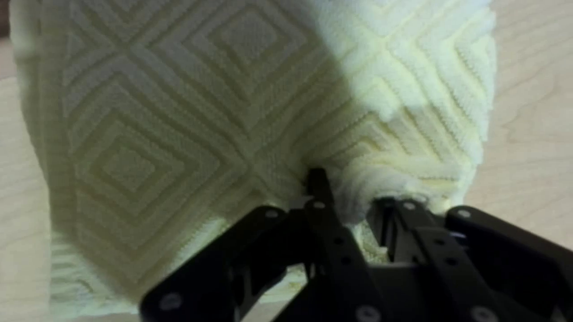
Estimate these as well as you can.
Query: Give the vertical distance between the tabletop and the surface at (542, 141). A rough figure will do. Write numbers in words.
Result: zero centimetres
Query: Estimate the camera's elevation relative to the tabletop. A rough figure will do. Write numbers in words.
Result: eighteen centimetres
